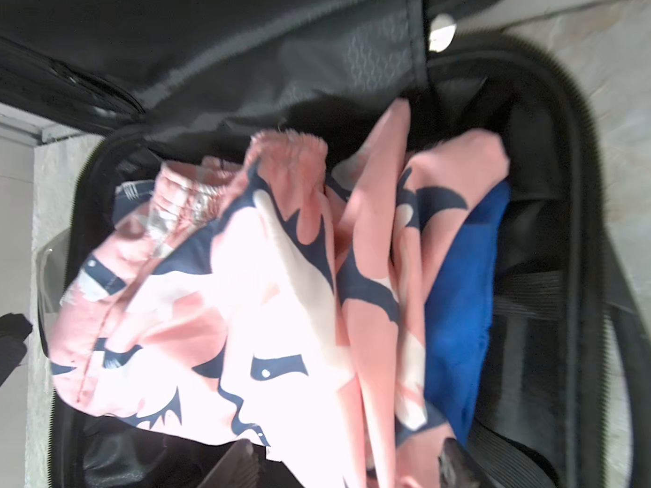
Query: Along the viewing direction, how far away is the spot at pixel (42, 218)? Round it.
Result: 0.56 metres
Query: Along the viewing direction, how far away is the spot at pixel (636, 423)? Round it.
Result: 0.13 metres
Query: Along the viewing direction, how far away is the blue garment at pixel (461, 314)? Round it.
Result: 0.14 metres
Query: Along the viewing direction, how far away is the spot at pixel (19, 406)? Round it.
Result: 0.55 metres
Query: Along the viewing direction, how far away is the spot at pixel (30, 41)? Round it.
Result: 0.24 metres
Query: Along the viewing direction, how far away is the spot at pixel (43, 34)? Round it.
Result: 0.23 metres
